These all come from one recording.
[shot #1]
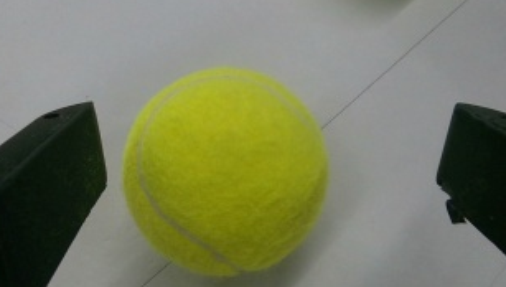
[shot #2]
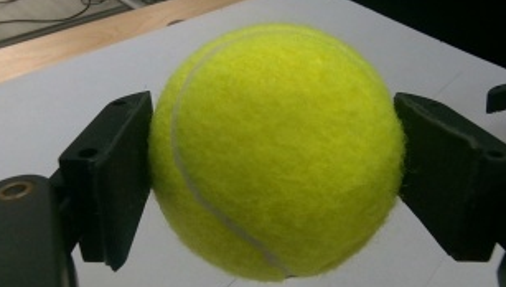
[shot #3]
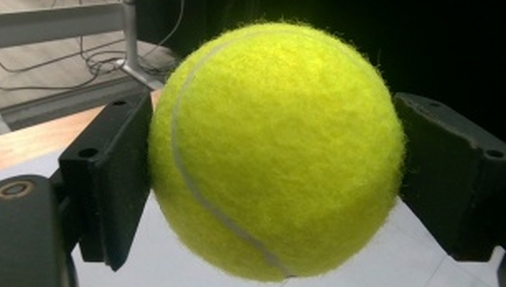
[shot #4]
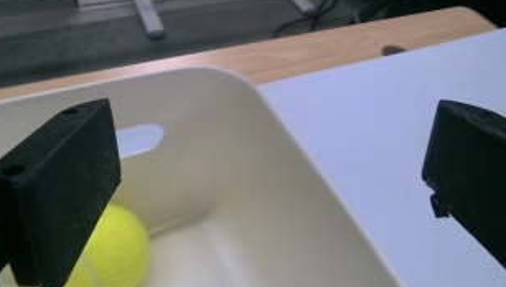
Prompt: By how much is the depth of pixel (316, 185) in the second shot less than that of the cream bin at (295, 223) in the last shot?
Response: 11.3 cm.

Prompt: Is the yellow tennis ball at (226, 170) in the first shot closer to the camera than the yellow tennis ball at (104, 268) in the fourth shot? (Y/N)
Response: Y.

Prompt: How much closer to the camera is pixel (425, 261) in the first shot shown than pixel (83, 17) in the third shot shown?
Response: 160.1 cm.

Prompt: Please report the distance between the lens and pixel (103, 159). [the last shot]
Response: 8.8 cm.

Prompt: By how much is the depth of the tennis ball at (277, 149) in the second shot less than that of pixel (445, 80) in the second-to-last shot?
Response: 93.3 cm.

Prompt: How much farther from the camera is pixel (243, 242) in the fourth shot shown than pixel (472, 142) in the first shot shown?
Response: 18.6 cm.

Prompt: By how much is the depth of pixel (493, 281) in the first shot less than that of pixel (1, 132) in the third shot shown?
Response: 127.4 cm.

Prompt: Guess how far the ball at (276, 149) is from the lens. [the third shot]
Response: 8.1 cm.

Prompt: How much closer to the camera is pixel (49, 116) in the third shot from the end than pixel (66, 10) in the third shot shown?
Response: 134.6 cm.

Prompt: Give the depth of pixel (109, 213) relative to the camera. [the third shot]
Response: 7.8 cm.

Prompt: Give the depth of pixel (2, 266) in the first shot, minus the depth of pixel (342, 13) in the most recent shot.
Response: -178.8 cm.

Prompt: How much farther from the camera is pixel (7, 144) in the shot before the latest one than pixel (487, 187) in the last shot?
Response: 37.5 cm.

